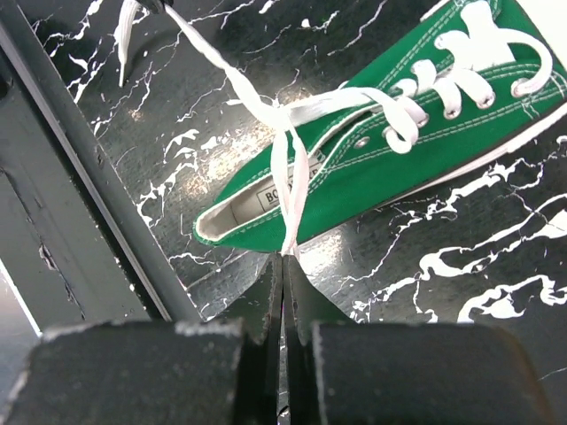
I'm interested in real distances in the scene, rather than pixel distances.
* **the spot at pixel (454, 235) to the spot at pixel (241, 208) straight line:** 0.14 m
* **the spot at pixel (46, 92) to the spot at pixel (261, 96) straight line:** 0.21 m
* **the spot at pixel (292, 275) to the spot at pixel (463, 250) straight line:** 0.16 m
